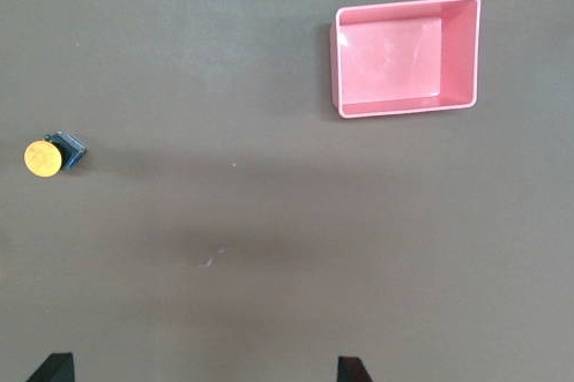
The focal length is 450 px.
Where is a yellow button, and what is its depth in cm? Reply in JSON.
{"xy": [43, 157], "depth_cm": 47.4}
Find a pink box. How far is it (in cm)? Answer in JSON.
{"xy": [404, 58], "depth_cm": 51.7}
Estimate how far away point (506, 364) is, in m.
0.629
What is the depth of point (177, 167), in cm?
55.4
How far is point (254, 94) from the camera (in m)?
0.531
